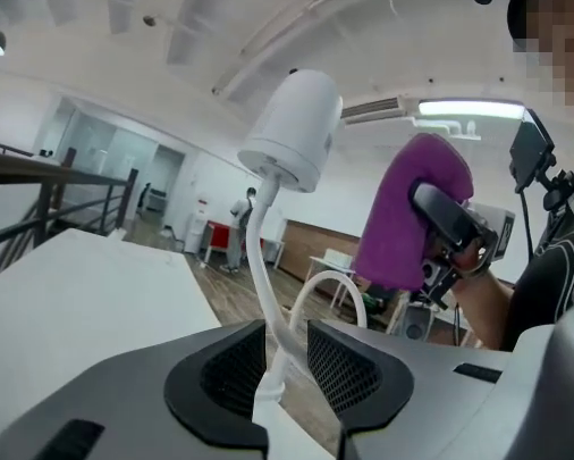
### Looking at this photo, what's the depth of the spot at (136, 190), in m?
About 4.291 m.

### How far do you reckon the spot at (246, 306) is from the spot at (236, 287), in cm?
About 55.5 cm.

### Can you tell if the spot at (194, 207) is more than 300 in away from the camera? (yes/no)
No.

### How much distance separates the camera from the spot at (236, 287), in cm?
About 281.9 cm.

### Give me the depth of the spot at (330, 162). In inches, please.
About 178.6 in.

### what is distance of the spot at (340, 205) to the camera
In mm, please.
About 4060 mm.

